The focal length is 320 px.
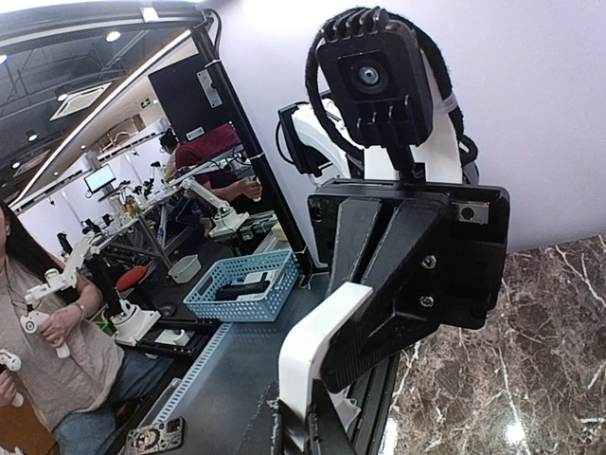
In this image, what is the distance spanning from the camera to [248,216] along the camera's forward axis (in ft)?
4.85

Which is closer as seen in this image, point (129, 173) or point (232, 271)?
point (232, 271)

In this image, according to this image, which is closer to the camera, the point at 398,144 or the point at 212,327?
the point at 398,144

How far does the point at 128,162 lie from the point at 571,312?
3986 mm

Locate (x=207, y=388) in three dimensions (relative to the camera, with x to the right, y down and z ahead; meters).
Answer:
(-0.192, 0.355, 0.647)

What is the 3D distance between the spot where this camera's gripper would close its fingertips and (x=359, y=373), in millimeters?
29

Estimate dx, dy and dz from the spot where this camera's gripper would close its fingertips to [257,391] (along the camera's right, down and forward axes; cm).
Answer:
(-7.4, 27.5, 49.9)

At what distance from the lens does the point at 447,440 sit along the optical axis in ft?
1.17

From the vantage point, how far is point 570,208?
54.8 centimetres

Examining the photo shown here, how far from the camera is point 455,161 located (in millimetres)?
138

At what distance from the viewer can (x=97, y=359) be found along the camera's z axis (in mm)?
790

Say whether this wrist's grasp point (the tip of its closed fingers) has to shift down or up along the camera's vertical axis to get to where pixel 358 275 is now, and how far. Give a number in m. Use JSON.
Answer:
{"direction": "up", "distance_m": 0.034}

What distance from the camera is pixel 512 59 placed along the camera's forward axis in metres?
0.47

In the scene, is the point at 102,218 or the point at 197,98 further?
the point at 102,218

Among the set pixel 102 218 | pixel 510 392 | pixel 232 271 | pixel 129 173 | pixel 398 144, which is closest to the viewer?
pixel 398 144

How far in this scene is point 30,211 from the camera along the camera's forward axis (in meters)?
2.41

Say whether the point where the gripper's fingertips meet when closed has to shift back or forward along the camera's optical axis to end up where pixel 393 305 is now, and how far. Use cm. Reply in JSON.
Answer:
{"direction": "forward", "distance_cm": 5.1}

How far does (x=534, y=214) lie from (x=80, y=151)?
4.49m

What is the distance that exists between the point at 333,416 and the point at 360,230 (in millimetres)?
77

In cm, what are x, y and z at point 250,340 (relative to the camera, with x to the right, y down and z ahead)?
(-10.5, 27.0, 74.6)

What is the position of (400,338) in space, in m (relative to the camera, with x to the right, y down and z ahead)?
(0.045, 0.046, 0.126)

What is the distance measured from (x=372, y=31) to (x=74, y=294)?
43.71 inches

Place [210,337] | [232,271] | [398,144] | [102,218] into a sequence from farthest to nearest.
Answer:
[102,218]
[232,271]
[210,337]
[398,144]

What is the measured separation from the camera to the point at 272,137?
766 millimetres

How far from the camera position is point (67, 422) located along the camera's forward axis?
0.68m

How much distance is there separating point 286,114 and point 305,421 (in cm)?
43.6

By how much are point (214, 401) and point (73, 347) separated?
48.6 cm
